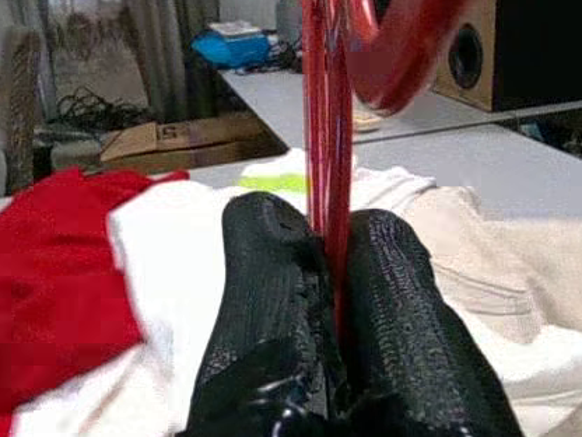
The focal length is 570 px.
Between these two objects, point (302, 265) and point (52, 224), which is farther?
point (52, 224)

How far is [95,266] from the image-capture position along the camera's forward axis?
43.3cm

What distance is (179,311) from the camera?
1.044 feet

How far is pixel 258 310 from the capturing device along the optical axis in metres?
0.067

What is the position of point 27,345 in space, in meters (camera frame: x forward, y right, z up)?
(0.283, -0.133, -0.063)

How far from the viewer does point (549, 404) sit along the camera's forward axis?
304mm

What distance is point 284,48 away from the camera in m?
1.523

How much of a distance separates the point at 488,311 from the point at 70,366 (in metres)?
0.257

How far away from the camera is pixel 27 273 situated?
15.39 inches

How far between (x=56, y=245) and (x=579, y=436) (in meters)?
0.400

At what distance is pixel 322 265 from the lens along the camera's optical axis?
79 millimetres

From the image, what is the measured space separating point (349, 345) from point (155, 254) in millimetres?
302

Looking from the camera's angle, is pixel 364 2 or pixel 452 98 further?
pixel 452 98

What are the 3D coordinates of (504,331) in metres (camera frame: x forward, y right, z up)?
(0.356, 0.131, -0.069)

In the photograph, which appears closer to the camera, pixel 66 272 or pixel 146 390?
pixel 146 390

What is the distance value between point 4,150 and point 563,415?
1295 millimetres

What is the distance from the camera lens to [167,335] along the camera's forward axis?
0.307 meters

